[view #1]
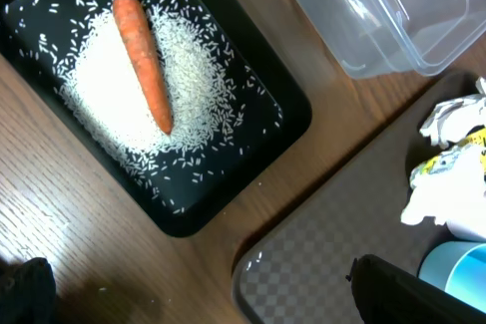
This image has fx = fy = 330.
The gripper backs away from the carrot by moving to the right.
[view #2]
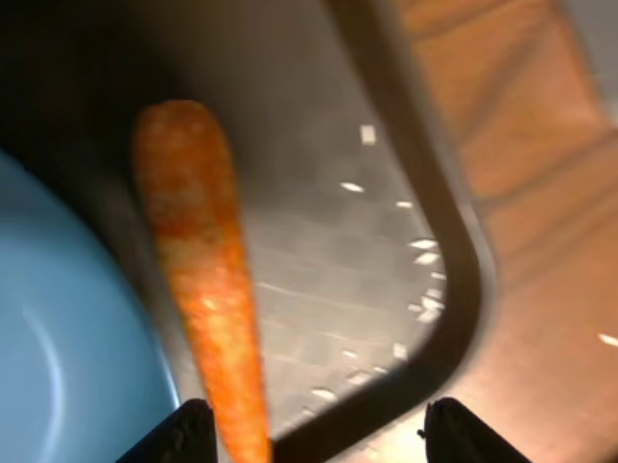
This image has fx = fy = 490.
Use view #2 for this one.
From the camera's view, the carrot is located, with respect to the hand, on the left.
